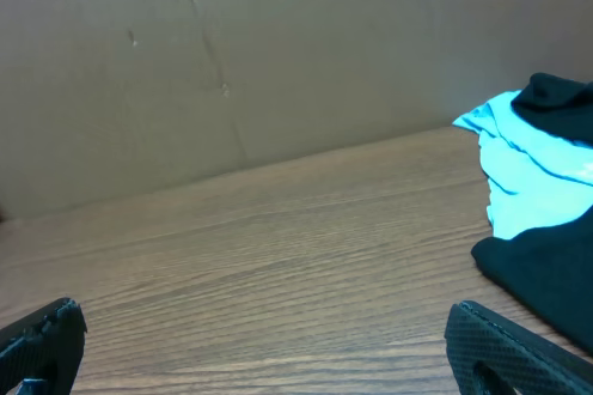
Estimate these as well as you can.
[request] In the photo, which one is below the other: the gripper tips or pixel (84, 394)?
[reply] pixel (84, 394)
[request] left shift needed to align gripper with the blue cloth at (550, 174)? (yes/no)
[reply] no
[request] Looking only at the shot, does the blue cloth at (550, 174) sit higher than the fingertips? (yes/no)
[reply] yes
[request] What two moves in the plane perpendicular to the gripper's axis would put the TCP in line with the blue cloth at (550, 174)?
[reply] 11.8 inches right and 3.7 inches down
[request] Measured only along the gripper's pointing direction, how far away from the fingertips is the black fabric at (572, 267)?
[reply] 6.8 inches
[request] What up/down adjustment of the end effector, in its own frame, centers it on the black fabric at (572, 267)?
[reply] 4.6 inches down
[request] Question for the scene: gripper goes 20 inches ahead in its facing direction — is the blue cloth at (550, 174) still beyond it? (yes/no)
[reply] no
